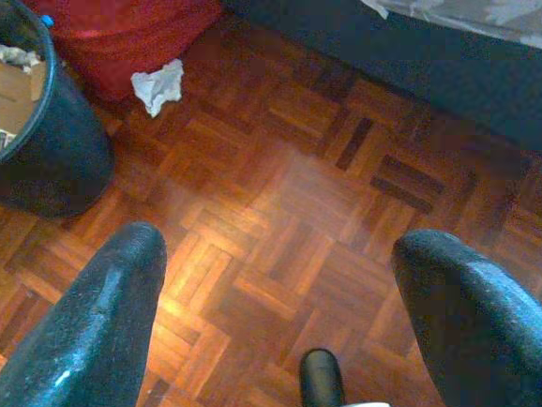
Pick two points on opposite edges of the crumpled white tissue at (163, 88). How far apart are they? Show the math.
Actual size ≈ 9.7 cm
Endpoints: (137, 98), (181, 82)
Size in pixels = sqrt((181 - 137)^2 + (98 - 82)^2) = 47 px
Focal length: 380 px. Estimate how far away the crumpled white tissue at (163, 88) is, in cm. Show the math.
Distance = focal length * actual size / size in pixels = 380 * 9.7 / 47 = 78.4 cm
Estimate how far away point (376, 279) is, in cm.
67.4
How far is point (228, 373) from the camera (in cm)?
65.0
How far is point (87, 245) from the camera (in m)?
0.722
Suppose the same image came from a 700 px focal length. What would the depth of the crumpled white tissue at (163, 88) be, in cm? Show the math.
Distance = focal length * actual size / size in pixels = 700 * 9.7 / 47 = 144.5 cm
